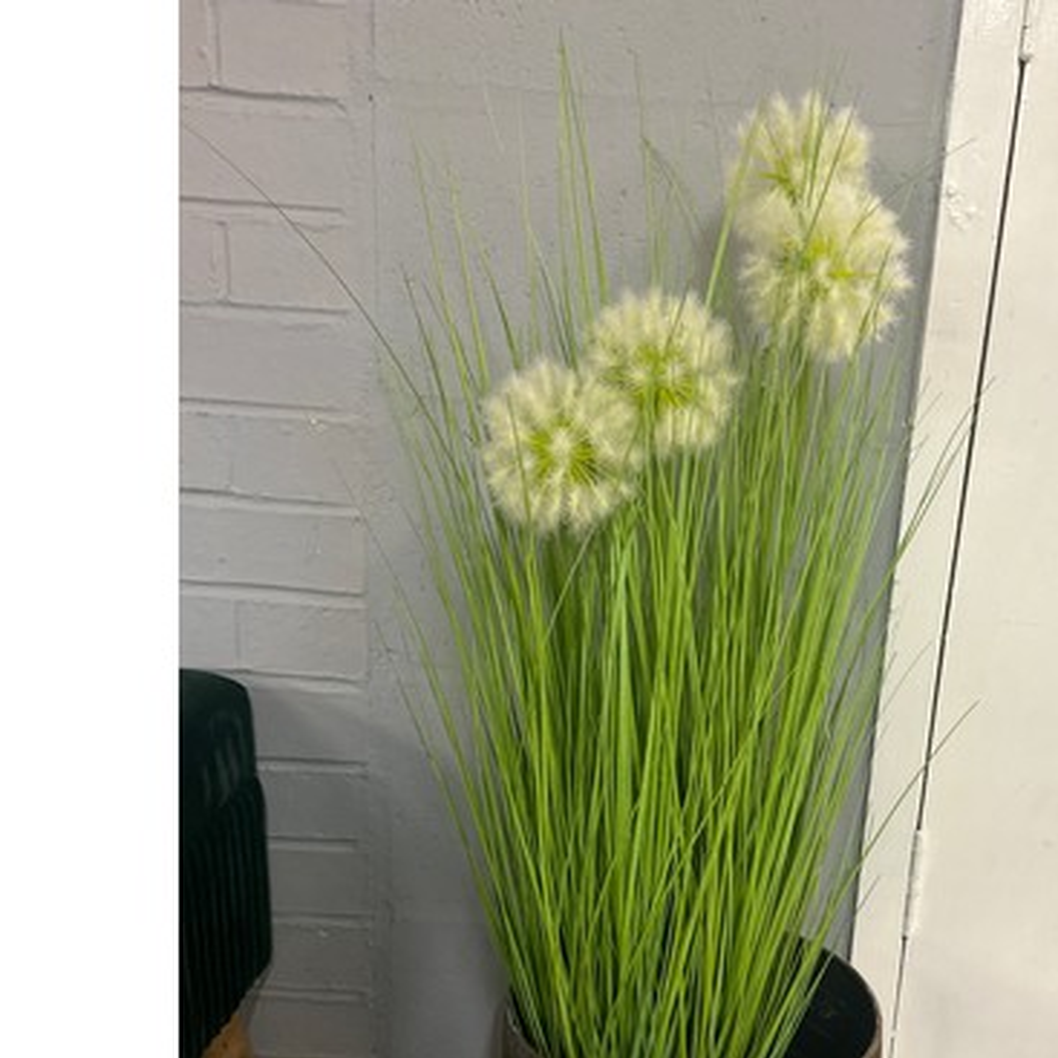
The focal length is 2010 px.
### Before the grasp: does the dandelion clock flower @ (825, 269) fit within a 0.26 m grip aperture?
Yes.

